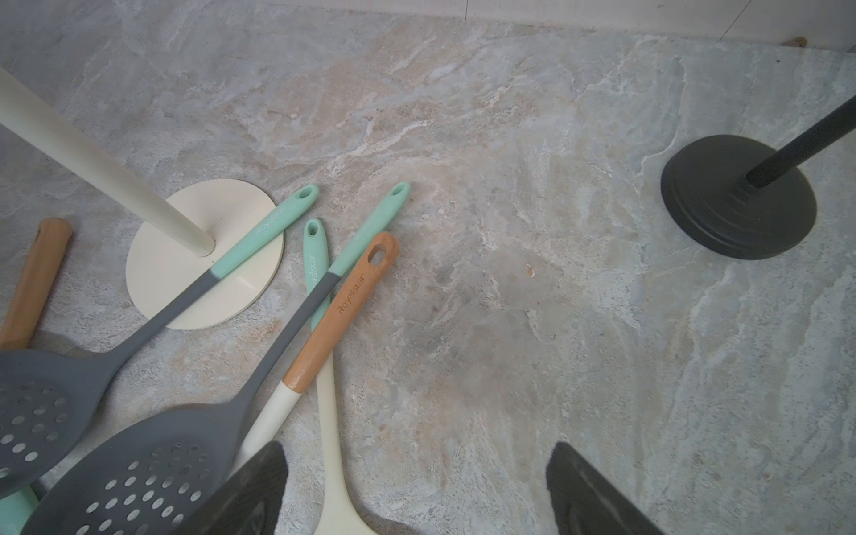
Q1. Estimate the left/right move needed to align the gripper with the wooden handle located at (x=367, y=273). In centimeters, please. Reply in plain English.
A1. The arm's lateral step to align the jaws with the wooden handle located at (x=367, y=273) is 3.7 cm to the left.

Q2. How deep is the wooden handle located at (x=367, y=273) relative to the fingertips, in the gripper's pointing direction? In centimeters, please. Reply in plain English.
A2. In the gripper's forward direction, the gap from the tips to the wooden handle located at (x=367, y=273) measures 14.1 cm.

